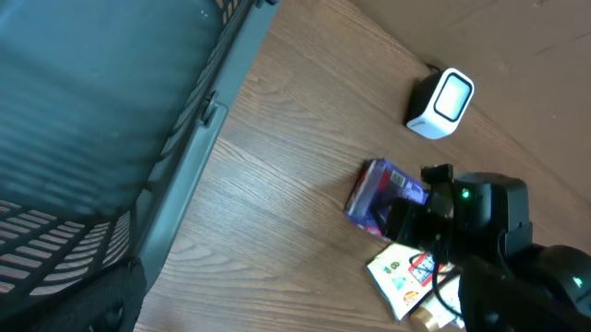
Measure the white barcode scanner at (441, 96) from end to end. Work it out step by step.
Real span ~ 14.0 cm
Endpoints: (422, 135), (455, 69)
Span in the image = sqrt((455 - 422)**2 + (135 - 69)**2) = 74 px
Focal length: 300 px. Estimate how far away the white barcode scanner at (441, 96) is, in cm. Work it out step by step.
Distance = focal length * real span / span in the image = 300 * 14.0 / 74 = 56.8 cm
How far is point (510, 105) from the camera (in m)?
0.684
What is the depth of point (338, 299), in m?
0.534
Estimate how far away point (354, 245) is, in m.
0.557
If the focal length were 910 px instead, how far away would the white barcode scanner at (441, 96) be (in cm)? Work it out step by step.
Distance = focal length * real span / span in the image = 910 * 14.0 / 74 = 172.2 cm
